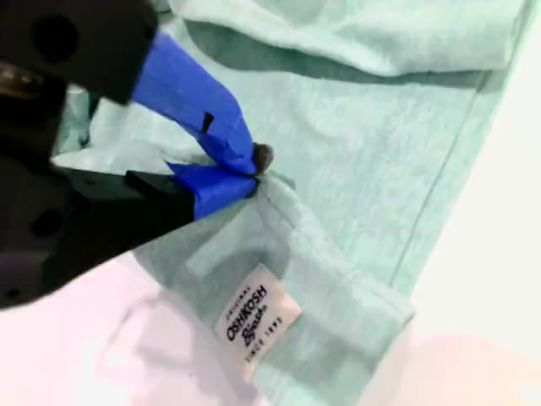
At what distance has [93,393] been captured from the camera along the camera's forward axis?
0.148 m

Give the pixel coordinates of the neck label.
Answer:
(258,320)

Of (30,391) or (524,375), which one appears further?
(30,391)

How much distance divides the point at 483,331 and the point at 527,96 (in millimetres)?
68

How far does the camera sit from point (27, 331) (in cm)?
18.3

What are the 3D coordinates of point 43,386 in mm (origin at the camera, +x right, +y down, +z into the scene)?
(-109, 93, 166)

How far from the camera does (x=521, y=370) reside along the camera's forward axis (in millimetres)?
85

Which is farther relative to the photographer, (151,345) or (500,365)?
(151,345)

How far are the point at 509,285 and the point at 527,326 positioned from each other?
0.010 meters

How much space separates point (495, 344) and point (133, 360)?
4.93 inches

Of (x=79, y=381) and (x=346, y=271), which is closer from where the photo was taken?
(x=346, y=271)

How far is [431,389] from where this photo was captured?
3.66 inches

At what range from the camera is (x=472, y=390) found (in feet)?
0.291

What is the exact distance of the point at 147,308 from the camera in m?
0.146

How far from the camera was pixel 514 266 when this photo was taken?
0.091 meters

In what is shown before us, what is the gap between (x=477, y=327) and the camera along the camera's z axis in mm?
92

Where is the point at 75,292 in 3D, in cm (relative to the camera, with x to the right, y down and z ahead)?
(-9.8, 4.9, 17.1)
